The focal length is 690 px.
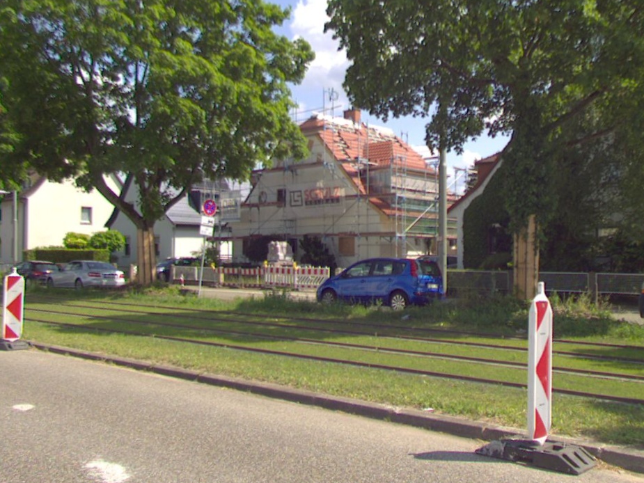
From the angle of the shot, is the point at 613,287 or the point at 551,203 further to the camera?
the point at 613,287

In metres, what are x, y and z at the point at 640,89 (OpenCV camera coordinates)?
(7.17, -3.33, 15.20)

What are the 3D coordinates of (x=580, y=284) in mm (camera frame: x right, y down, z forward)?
(9002, 1447, 23681)

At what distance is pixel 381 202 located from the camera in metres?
38.2

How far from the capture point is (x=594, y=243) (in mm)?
23048

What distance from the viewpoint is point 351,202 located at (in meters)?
38.6

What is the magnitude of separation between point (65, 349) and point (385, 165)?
96.1 feet

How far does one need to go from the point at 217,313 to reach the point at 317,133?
22212 mm

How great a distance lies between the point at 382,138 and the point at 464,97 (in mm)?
27661

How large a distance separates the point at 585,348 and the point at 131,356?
7.35 metres

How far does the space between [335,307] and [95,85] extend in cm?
1546

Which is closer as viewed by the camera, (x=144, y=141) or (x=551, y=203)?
(x=551, y=203)

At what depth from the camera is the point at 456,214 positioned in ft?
111

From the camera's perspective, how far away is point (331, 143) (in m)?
40.9

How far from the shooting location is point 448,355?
10.9m

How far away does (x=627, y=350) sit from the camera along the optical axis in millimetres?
11224

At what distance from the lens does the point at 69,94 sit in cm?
2441

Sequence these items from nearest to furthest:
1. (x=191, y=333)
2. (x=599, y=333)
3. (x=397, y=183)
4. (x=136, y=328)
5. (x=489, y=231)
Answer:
1. (x=599, y=333)
2. (x=191, y=333)
3. (x=136, y=328)
4. (x=489, y=231)
5. (x=397, y=183)

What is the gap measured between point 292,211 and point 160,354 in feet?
98.4

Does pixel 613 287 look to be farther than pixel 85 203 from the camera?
No

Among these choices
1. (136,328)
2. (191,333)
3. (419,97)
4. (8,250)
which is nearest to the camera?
(191,333)

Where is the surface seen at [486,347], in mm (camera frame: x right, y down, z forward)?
(2826, 1772, 11790)

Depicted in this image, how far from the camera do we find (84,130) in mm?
26209
